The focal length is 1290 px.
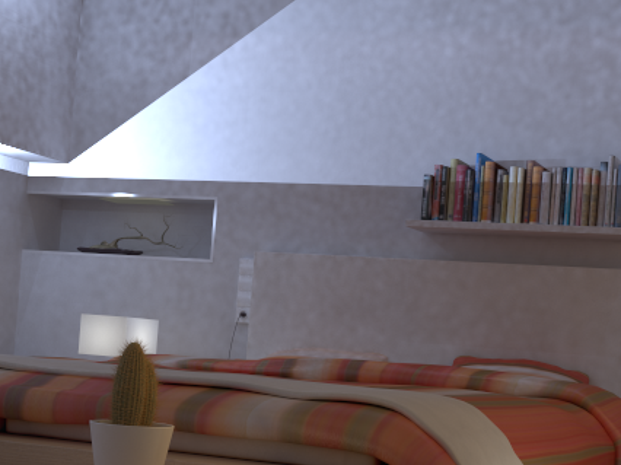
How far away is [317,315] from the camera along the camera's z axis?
5539mm

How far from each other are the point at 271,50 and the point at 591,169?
1621 millimetres

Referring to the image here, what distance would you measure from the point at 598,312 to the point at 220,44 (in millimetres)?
2144

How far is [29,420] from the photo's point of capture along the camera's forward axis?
2684 mm

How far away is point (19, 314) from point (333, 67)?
193 centimetres

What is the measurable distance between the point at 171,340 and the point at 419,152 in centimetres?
143

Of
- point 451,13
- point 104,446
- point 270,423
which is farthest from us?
point 451,13

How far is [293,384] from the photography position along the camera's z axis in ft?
9.27

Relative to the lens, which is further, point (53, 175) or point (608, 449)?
point (53, 175)

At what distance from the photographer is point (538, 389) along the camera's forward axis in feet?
13.5

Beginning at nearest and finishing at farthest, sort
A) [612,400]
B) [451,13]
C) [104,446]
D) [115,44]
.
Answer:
[104,446] < [612,400] < [451,13] < [115,44]

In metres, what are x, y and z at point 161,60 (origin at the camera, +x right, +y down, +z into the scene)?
(-0.69, -0.79, 6.11)

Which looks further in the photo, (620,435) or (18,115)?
(18,115)

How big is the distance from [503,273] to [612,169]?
1.99ft

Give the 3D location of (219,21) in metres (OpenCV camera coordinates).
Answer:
(-0.41, -0.95, 6.00)

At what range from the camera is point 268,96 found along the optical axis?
586 centimetres

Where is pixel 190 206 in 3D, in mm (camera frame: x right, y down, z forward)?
(-577, -122, 6304)

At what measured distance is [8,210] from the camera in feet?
20.3

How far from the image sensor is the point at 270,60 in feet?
19.3

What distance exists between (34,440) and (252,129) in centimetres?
337

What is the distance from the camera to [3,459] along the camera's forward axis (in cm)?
259

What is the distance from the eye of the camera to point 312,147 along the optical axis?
5750 millimetres
